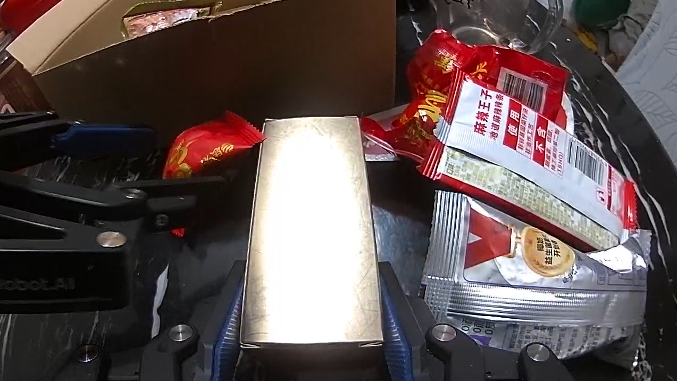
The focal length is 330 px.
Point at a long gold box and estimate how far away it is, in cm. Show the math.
Pixel: (314, 213)
Endpoints: (248, 244), (375, 241)
Size in the image = sqrt((375 - 248)**2 + (244 - 241)**2) = 127 px
Actual size ~ 4.3 cm
Distance from the camera = focal length * actual size / size in the image = 330 * 4.3 / 127 = 11.2 cm
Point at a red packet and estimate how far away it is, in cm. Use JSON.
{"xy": [207, 155], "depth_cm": 14.3}
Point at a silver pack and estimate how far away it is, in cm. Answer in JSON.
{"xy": [532, 278], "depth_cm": 8.7}
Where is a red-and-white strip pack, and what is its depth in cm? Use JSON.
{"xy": [532, 159], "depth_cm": 12.0}
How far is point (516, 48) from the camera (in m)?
0.192
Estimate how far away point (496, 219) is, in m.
0.101
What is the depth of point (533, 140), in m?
0.123
